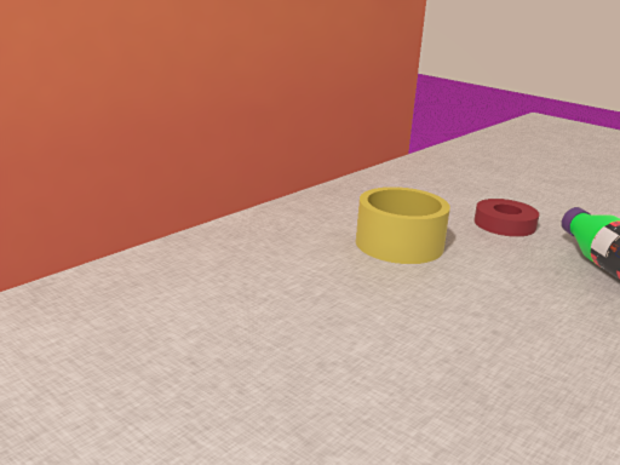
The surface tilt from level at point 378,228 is 90°.
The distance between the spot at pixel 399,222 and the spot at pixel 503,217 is 16.1 cm.
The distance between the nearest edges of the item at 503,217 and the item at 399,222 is 6.9 cm.
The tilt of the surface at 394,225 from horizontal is 90°.
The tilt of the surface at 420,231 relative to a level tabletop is 90°.
